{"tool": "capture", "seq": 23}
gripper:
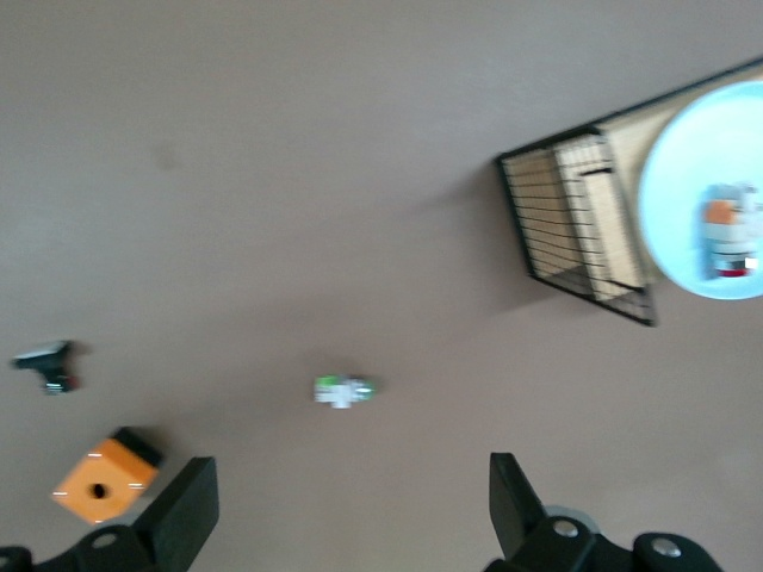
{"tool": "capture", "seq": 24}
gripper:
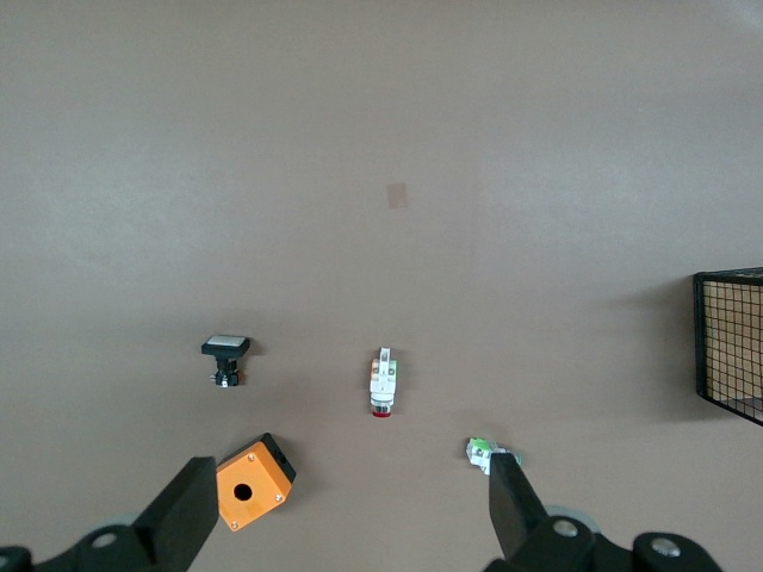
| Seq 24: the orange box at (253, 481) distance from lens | 0.536 metres. |
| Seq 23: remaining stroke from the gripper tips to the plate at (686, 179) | 0.253 metres. |
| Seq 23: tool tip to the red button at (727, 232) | 0.391 metres. |
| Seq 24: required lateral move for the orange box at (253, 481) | Left. |
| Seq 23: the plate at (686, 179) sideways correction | 0.275 metres to the right. |
